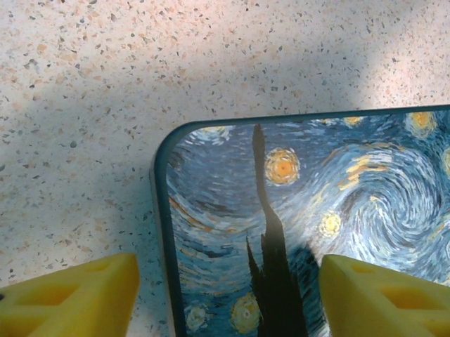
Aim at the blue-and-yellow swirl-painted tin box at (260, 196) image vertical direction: up
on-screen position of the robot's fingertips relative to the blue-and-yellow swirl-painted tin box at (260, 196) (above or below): below
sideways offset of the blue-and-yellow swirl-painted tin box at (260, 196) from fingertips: 0.4 inches to the right
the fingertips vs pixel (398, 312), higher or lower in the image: higher
